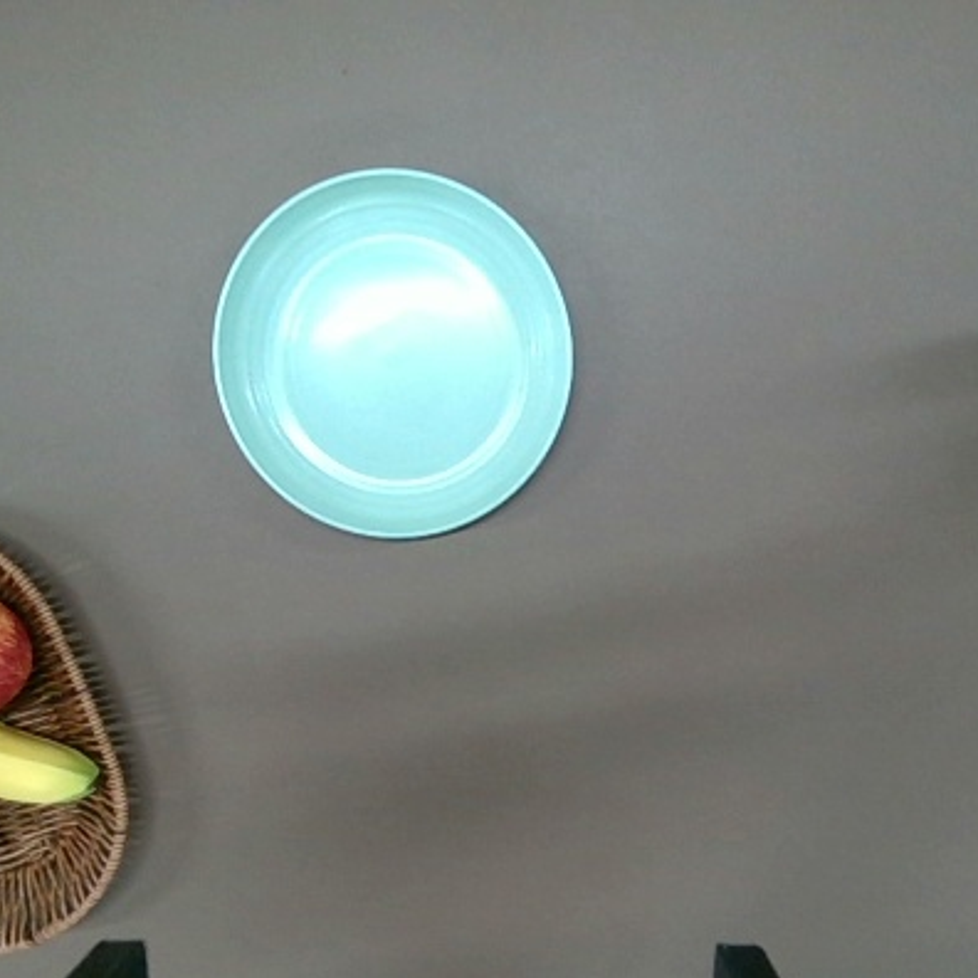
1. I'd like the distance from the camera to the basket.
(A) 36 cm
(B) 60 cm
B
2. So how far away from us is the plate @ (391, 339) in this picture?
(A) 54 cm
(B) 249 cm
(C) 116 cm
(D) 534 cm
A
3. The plate @ (391, 339): how wide?
(A) 9 cm
(B) 13 cm
(C) 20 cm
(D) 6 cm
C
